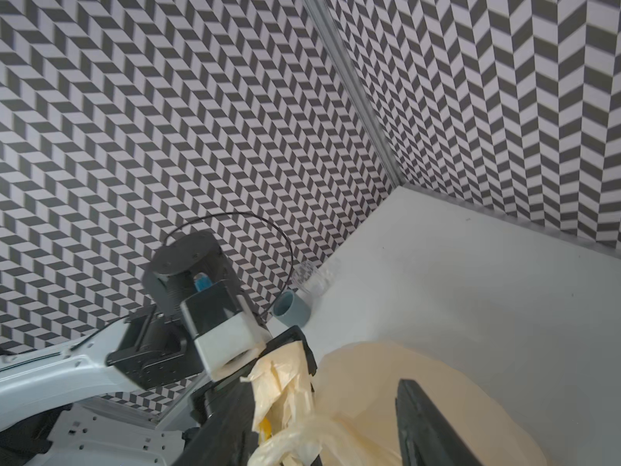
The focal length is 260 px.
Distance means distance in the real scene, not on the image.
### How much distance lies between pixel (431, 331) and pixel (560, 196), point to point?
Somewhere around 285 mm.

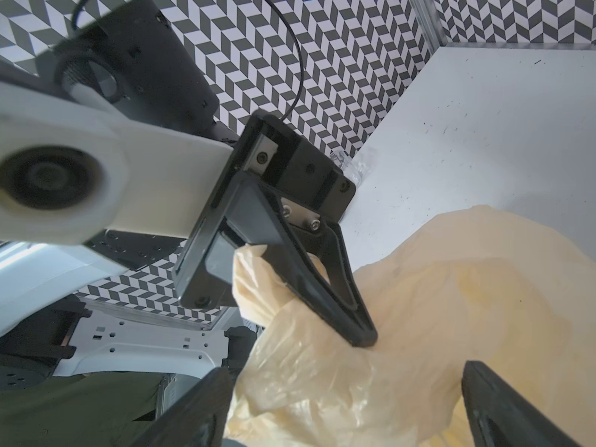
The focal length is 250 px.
### How much distance lies between pixel (247, 286) and pixel (419, 132), point to point?
Somewhere around 540 mm.

